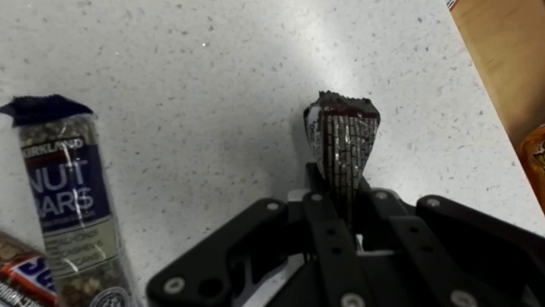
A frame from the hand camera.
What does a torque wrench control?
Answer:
How tightly a fastener is turned
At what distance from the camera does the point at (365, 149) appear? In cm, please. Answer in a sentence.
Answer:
Its depth is about 14.1 cm.
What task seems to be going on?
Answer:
A gripper seems to be picking up or placing a wrapped snack bar.
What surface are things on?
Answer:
A speckled white countertop
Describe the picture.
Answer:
A black gripper holds a dark-wrapped item over a speckled white surface, with a Kirkland nut bar and other packaged snacks nearby.
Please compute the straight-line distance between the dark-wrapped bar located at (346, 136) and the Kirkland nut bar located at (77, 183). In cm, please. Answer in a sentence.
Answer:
I get 13.6 cm.
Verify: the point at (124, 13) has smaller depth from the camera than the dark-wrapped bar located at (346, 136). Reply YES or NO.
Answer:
NO
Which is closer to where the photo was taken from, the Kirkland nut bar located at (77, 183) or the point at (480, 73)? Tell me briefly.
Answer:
Should be the Kirkland nut bar located at (77, 183).
